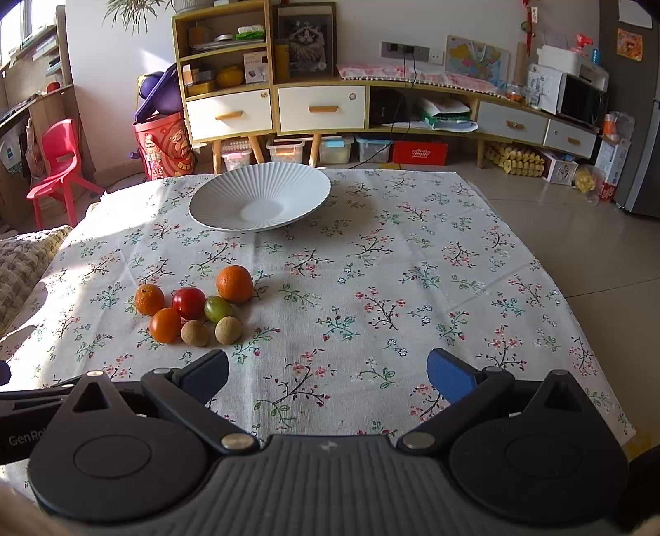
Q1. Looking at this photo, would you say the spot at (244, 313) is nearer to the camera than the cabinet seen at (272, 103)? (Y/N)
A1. Y.

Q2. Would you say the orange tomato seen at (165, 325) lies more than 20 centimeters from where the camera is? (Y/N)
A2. Y.

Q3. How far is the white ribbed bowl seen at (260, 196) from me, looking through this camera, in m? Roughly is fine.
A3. 0.47 meters, roughly.

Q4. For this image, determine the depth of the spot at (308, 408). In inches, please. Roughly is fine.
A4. I'd say 9 inches.

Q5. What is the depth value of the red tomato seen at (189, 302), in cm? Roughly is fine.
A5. Maybe 29 centimeters.

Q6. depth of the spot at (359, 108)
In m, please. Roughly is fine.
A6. 1.13 meters.

